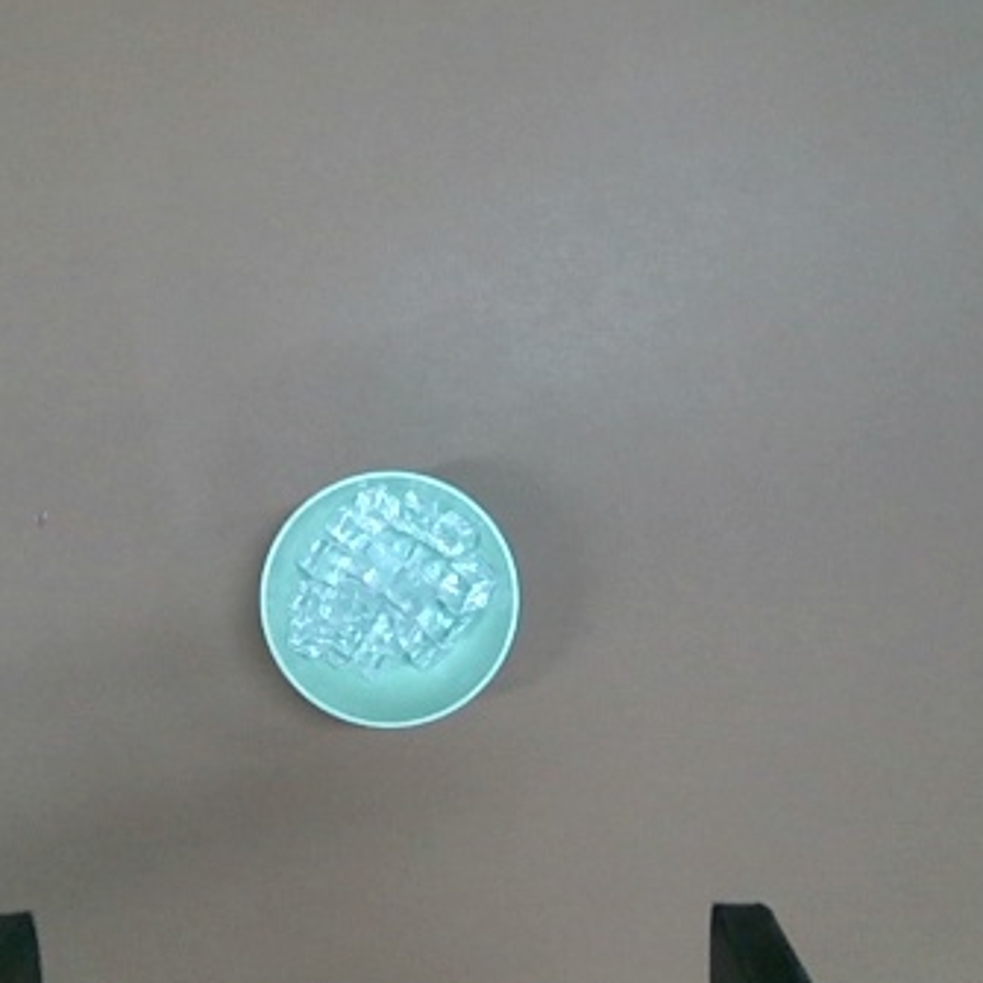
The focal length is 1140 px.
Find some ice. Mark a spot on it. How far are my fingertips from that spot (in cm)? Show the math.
Where the fingertips would meet: at (378, 928), depth ≈ 16.4 cm
Ice: at (388, 585), depth ≈ 61.6 cm
Ahead = object depth − fingertip depth = 61.6 − 16.4 = 45.2 cm
Right of the fingertips ≈ -2.4 cm
Down from the fingertips ≈ -2.2 cm
Total distance = √(ahead² + right² + down²) = √(45.2² + (-2.4)² + (-2.2)²) = 45.3 cm
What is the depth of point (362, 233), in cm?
62.9
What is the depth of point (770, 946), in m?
0.13
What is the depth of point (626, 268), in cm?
63.4
